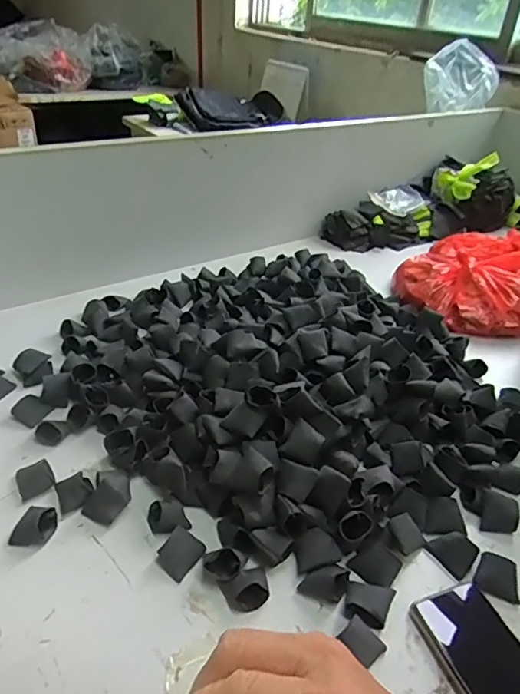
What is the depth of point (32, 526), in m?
0.511
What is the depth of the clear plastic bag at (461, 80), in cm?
123.9
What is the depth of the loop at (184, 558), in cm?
50.5
